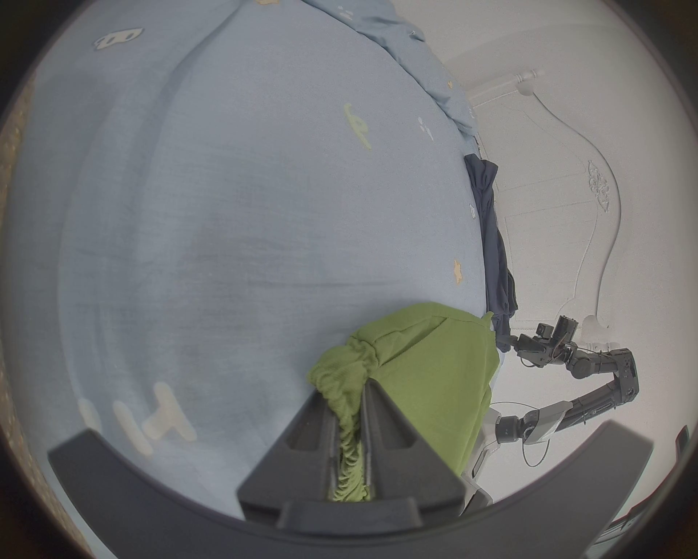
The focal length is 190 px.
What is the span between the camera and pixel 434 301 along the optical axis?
0.19 metres

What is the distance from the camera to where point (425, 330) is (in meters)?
0.15

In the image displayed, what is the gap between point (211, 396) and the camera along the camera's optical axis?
59 mm

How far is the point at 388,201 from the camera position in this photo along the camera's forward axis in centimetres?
15.0

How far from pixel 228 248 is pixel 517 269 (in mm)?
1043

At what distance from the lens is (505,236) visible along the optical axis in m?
0.72

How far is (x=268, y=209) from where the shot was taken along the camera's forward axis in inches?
3.31

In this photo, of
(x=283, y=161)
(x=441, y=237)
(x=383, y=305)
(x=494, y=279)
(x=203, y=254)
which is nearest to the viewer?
(x=203, y=254)

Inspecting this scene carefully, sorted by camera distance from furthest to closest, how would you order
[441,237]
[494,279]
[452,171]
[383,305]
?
[494,279] → [452,171] → [441,237] → [383,305]

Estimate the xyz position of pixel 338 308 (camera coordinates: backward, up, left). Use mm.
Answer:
(-107, -16, 6)

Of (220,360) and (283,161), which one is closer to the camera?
(220,360)

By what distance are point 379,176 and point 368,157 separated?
1.8cm

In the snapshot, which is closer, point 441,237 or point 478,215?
point 441,237

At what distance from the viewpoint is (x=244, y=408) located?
2.66 inches

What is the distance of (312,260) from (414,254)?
109 mm

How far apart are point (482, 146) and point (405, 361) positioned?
46.79 inches

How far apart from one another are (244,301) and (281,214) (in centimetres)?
4.6

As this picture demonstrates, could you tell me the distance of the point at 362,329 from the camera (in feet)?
0.37

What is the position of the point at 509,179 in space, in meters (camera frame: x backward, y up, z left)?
(-0.667, 0.483, -0.773)

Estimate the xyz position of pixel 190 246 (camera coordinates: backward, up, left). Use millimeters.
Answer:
(-61, 13, 63)

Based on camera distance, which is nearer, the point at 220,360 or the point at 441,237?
the point at 220,360

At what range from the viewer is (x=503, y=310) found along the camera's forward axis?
39.6 cm

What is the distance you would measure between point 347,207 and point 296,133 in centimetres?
5.8
